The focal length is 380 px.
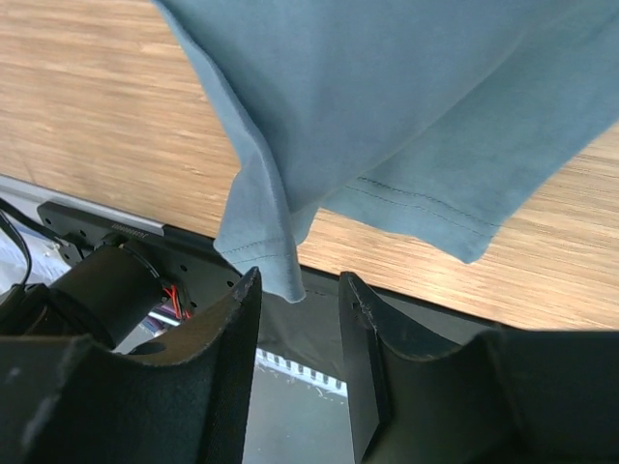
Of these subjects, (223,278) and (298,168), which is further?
(223,278)

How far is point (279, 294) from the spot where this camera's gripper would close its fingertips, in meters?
0.015

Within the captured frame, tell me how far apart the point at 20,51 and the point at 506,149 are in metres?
0.277

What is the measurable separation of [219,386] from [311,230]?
0.479 ft

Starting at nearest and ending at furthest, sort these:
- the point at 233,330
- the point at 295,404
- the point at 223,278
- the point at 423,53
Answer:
the point at 233,330
the point at 423,53
the point at 223,278
the point at 295,404

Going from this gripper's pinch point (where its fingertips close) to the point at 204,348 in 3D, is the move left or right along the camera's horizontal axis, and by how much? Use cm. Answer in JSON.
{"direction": "left", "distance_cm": 1.8}

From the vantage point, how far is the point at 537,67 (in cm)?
12.8

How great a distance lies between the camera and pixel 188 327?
9.1 centimetres

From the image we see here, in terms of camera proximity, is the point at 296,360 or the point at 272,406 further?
the point at 272,406

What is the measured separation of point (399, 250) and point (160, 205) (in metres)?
0.165

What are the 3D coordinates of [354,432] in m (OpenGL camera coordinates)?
(0.013, -0.059, -0.111)

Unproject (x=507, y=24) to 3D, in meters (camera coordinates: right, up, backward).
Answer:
(0.065, 0.070, -0.125)

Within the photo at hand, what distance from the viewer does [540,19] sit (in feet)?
0.396

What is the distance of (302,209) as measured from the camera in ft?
0.543

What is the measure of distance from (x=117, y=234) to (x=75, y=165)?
58mm

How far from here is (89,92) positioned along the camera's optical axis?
22.5cm

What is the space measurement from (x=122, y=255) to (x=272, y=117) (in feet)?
0.573

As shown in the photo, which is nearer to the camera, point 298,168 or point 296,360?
point 298,168

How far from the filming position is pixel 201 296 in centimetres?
29.5

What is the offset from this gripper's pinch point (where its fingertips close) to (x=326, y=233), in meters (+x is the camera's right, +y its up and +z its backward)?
(0.012, 0.019, -0.065)

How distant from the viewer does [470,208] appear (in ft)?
0.548

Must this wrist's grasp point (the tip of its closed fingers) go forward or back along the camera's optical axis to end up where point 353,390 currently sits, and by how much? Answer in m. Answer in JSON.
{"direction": "back", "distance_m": 0.038}

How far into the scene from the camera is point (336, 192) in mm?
191

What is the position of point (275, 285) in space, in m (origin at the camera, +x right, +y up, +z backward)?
(-0.015, -0.021, -0.157)

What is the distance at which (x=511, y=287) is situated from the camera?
0.185m

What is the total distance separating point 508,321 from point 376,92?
5.35 inches

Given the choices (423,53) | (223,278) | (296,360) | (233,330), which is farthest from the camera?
(296,360)
